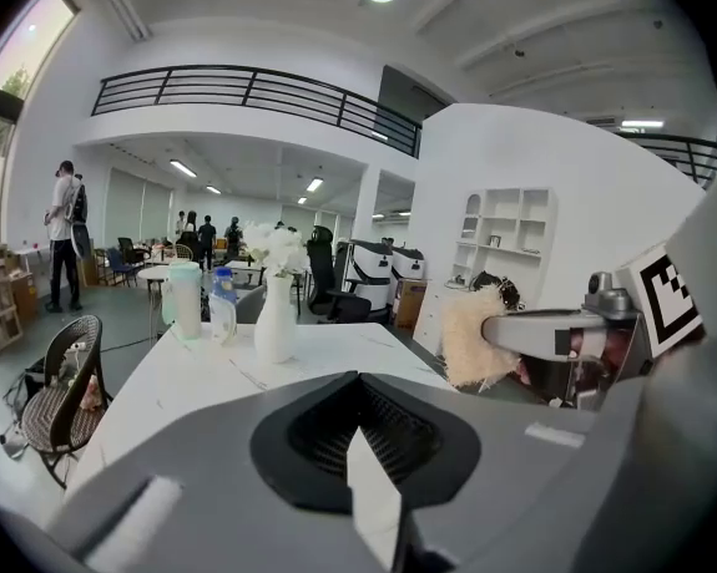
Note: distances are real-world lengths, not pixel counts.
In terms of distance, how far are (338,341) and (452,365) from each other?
16.97 inches

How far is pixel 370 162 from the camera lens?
9.291ft

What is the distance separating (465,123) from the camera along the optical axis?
80.72 inches

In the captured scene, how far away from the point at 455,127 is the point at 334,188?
9.458 feet

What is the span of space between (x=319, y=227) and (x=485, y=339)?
1.797 meters

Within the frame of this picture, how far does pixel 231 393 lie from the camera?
282mm

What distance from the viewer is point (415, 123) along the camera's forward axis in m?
3.026

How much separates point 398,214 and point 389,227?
588 millimetres

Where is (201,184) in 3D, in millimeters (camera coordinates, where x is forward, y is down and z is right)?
(3753, -2714, -4215)

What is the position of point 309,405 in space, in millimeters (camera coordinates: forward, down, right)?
(69, 49, -20)

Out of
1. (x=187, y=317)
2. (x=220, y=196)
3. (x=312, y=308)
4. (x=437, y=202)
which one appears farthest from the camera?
(x=220, y=196)

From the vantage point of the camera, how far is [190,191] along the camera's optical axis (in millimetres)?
3727

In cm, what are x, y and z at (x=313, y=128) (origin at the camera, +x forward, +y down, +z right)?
(232.3, -242.7, -68.2)

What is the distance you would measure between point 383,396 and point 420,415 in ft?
0.083

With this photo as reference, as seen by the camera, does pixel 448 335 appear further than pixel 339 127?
No

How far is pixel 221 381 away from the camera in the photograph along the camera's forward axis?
29.9cm

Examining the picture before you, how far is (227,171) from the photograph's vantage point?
340.6 cm

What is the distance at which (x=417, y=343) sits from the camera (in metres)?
2.208

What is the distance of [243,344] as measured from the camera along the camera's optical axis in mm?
435

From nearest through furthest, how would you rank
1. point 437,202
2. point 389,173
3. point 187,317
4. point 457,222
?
point 187,317
point 457,222
point 437,202
point 389,173

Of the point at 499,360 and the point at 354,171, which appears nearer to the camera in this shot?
the point at 499,360

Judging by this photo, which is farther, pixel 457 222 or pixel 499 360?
pixel 457 222

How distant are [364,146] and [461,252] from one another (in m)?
2.335
